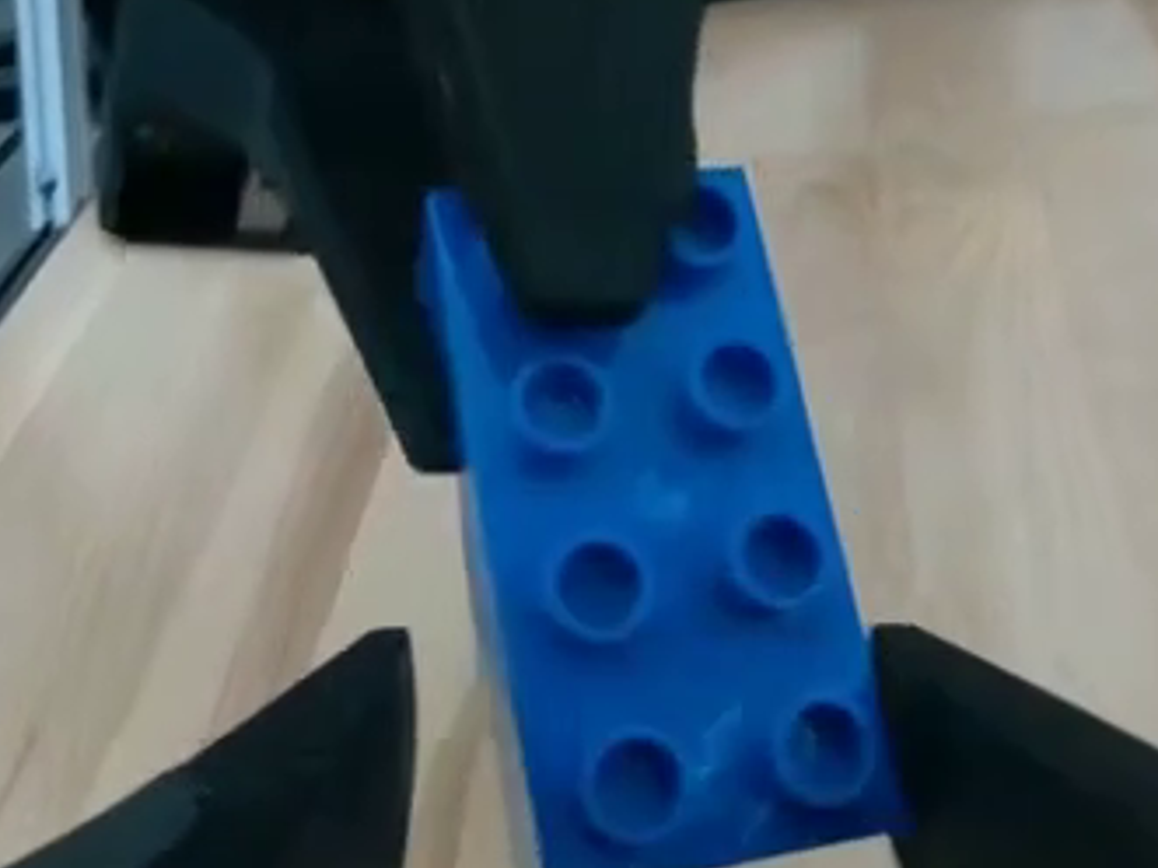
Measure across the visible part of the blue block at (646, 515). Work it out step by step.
Real span ≈ 3.2 cm
Endpoints: (469, 553), (821, 479)
Apparent span = √((821 - 469)² + (553 - 479)²) = 360 px
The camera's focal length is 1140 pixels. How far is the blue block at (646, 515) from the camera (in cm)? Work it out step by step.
Distance from the camera = focal length × real span / apparent span = 1140 × 3.2 / 360 = 10.1 cm
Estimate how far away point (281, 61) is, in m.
0.138
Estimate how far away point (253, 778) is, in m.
0.073
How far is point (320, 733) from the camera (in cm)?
8.1
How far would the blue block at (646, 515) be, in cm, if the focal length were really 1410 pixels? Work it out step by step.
Distance from the camera = focal length × real span / apparent span = 1410 × 3.2 / 360 = 12.5 cm
